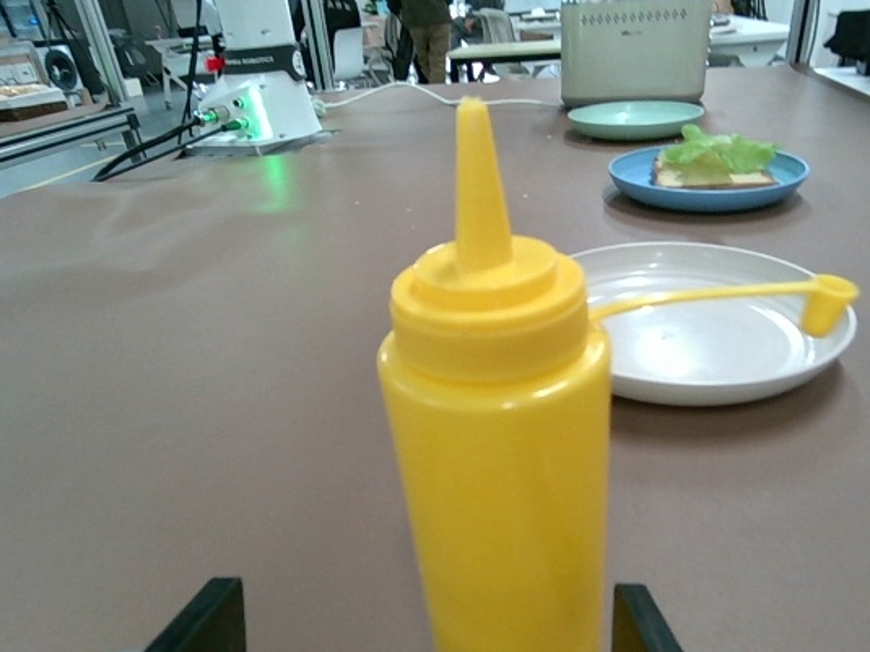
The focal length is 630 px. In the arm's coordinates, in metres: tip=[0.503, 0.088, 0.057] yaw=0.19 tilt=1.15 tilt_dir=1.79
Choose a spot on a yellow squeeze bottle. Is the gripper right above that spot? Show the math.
Yellow squeeze bottle: pixel (495, 355)
Spot straight below the gripper: (434, 595)
Gap right in the picture ≈ 0.022 m
Gap up in the picture ≈ -0.020 m (as if seen from straight overhead; perspective puts the point's pixel above the landing spot)
Picture right, in the arm's axes = (cos(yaw), sin(yaw)) = (cos(0.19), sin(0.19)) = (0.982, 0.189)
Picture up, in the arm's axes = (-sin(yaw), cos(yaw)) = (-0.189, 0.982)
Move = gap right × picture right + gap up × picture up = 0.022 × (0.982, 0.189) + (-0.020) × (-0.189, 0.982) = (0.025, -0.015) m
Goal = tip + move = (0.503, 0.088) + (0.025, -0.015) = (0.528, 0.073) m
Length of the move = √(0.025² + (-0.015)²) = 0.029 m
Lined up (within 0.02 m)? 0.029 ≥ 0.02, so no
